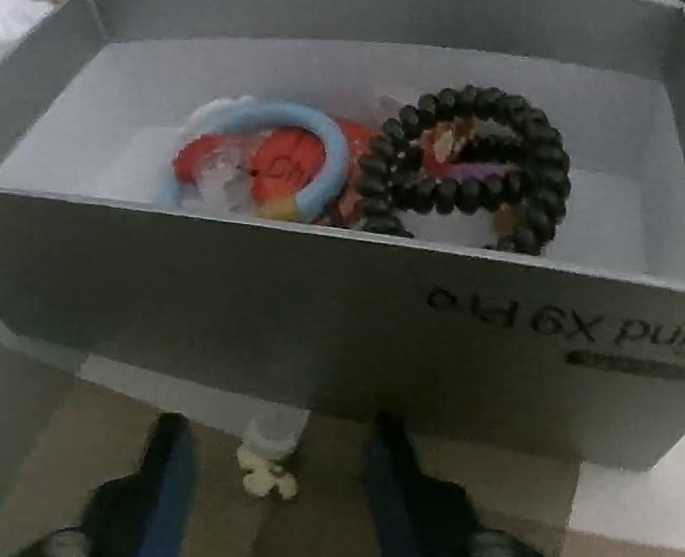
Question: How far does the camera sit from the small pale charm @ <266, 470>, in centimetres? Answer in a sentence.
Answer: The range from the camera to the small pale charm @ <266, 470> is 12.1 centimetres.

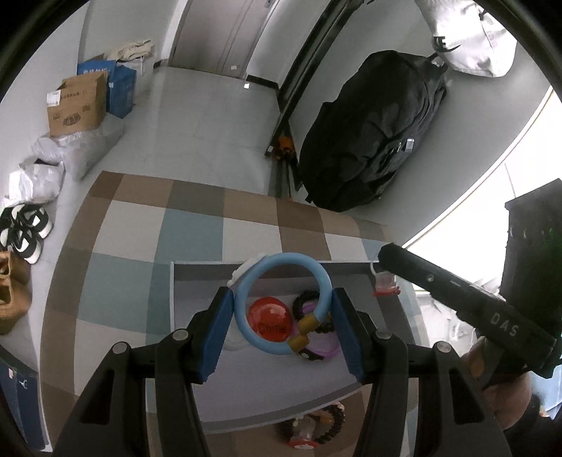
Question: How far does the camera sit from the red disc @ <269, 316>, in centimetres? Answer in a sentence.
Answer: The range from the camera to the red disc @ <269, 316> is 17.1 centimetres.

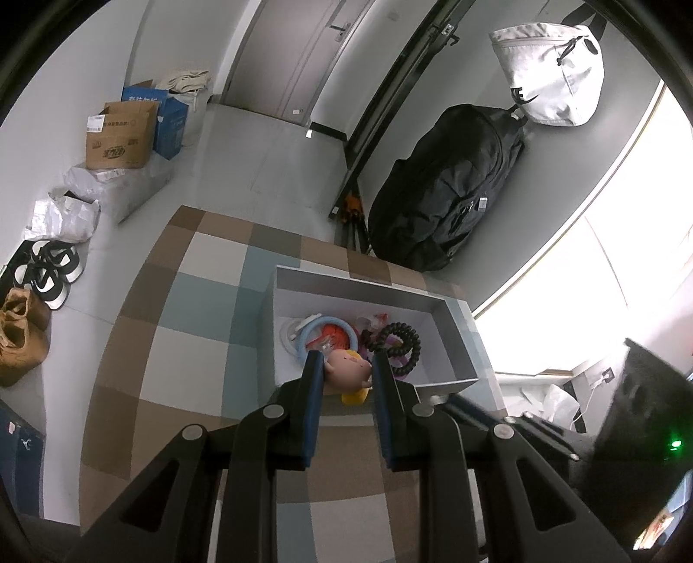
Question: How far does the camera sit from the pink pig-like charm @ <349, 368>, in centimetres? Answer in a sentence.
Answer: The range from the camera to the pink pig-like charm @ <349, 368> is 11.7 centimetres.

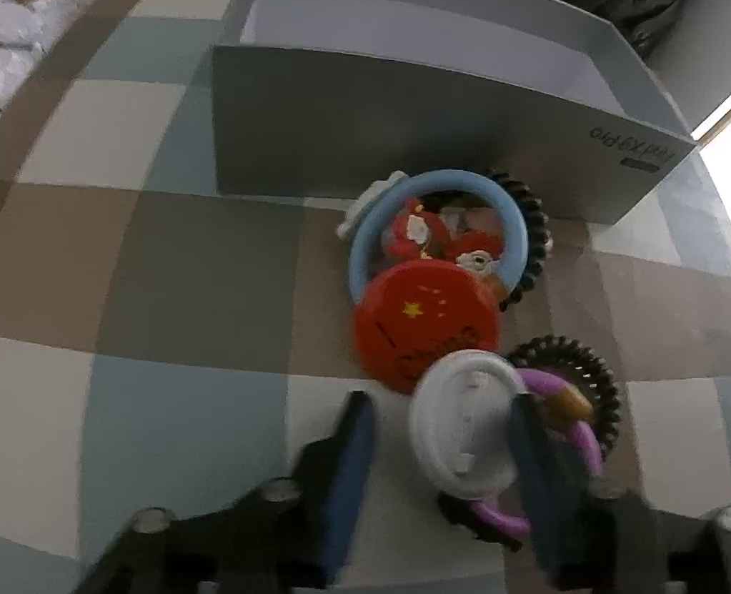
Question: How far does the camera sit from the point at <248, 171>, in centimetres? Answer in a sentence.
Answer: The range from the camera to the point at <248, 171> is 14.6 centimetres.

